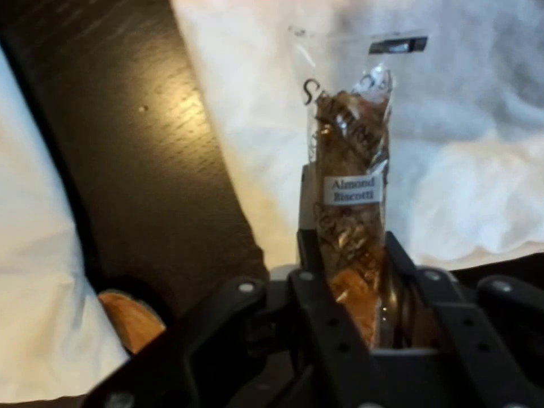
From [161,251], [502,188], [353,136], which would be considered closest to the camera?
[353,136]

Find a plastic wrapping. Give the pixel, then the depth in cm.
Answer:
(352, 141), 14.4 cm

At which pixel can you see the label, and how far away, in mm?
(352, 189), 147 mm

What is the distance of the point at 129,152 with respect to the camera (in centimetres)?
24.7

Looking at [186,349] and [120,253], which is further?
[120,253]

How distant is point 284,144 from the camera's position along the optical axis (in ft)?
0.702

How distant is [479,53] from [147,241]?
0.220 metres

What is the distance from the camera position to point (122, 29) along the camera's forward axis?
0.212 m

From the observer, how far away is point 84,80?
0.227m

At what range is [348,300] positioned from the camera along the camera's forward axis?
15.3cm

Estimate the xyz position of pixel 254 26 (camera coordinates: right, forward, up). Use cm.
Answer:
(-0.8, 19.1, 8.2)

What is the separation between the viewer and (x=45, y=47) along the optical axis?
22.0cm

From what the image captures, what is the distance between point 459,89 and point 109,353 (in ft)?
0.955

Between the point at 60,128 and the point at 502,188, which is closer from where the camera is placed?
the point at 502,188

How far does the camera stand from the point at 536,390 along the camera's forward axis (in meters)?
0.074

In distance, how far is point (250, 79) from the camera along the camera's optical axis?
202mm

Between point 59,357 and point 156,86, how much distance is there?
0.212 m

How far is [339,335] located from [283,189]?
133mm

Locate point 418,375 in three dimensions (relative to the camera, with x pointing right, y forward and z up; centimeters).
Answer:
(3.1, 8.9, -3.7)
